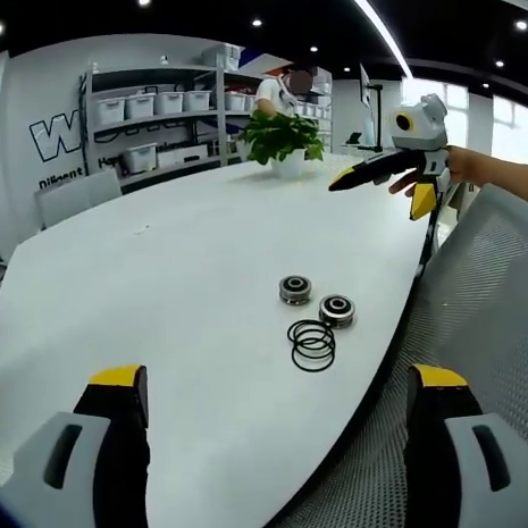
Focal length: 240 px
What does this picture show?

A white table holds two round metal parts, some thin black rings and a potted plant, with a hand holding a gripper on the right and shelves of bins behind.

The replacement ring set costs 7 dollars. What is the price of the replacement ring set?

The replacement ring set costs 7 dollars.

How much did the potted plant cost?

Can't tell from the photo.

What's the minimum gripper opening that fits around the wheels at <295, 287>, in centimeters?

3.8

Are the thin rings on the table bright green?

No, they're black.

